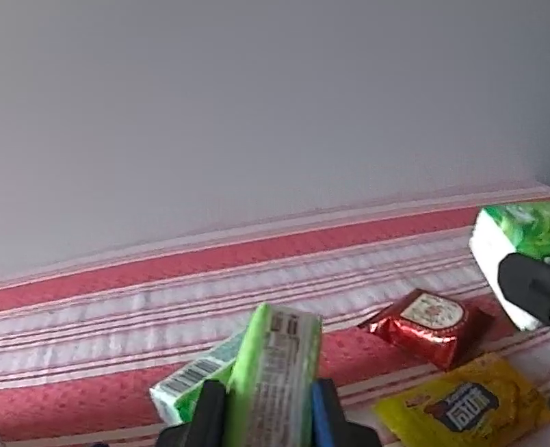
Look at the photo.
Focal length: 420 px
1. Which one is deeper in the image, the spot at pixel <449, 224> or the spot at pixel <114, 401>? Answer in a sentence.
The spot at pixel <449, 224> sits farther back.
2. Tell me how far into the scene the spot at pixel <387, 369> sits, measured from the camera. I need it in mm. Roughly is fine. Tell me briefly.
Approximately 228 mm.
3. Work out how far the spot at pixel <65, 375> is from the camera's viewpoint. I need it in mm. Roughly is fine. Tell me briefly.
243 mm.
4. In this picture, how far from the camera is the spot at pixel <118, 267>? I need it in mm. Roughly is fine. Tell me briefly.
Roughly 392 mm from the viewpoint.
